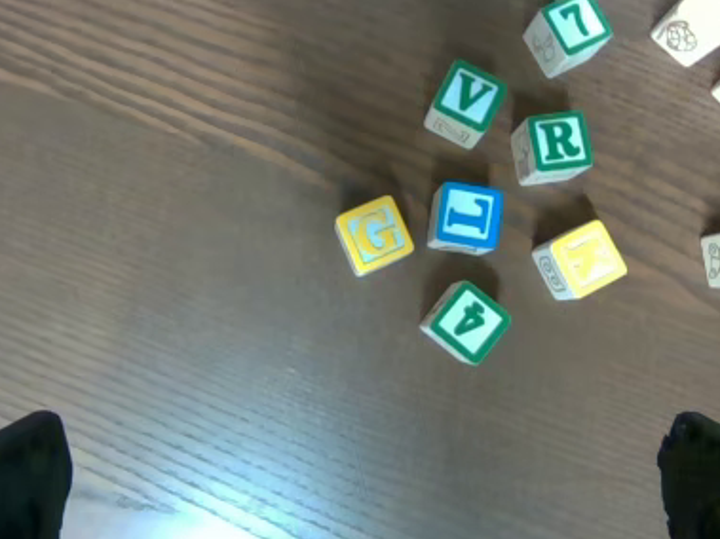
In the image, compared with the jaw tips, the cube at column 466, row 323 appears higher.
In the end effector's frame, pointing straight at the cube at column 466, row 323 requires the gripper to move down.
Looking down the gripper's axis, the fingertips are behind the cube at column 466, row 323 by 0.176 m.
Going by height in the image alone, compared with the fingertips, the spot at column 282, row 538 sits lower.
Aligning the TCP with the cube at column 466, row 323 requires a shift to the right.
